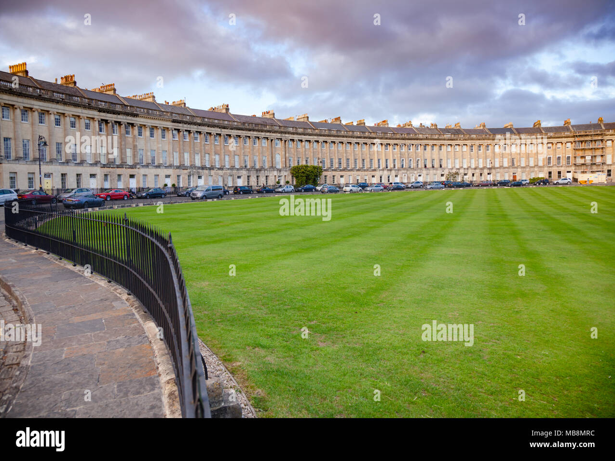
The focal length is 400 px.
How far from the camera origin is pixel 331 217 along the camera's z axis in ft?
80.5

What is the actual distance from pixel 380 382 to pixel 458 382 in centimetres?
98

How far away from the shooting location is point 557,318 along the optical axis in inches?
282

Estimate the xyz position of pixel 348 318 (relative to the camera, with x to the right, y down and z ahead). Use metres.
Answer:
(0.74, 1.59, 7.16)

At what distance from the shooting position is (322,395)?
471 centimetres

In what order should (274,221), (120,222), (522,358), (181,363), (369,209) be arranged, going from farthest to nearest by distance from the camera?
(369,209) > (274,221) > (120,222) > (522,358) > (181,363)

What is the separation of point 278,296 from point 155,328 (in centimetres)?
269

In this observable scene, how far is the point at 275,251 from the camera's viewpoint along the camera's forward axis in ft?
44.2

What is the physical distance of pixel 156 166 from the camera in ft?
232

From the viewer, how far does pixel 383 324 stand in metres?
6.88

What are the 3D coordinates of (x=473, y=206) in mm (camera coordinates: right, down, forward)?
(13609, -1953, 32671)

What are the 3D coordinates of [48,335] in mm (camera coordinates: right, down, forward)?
(-4050, 1651, 6216)

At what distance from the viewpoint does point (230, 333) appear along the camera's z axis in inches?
258

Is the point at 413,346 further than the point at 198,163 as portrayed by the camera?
No

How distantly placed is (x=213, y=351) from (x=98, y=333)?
199 cm

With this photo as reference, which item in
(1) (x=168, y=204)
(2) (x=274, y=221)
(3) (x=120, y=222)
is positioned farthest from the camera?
(1) (x=168, y=204)

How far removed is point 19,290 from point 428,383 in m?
8.77

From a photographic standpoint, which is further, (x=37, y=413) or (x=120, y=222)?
(x=120, y=222)

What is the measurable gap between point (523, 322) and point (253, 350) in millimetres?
4686

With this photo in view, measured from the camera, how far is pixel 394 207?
33.0 m

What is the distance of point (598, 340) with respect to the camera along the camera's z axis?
246 inches

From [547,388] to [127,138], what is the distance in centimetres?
7219

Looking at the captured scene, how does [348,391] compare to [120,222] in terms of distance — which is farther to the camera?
[120,222]
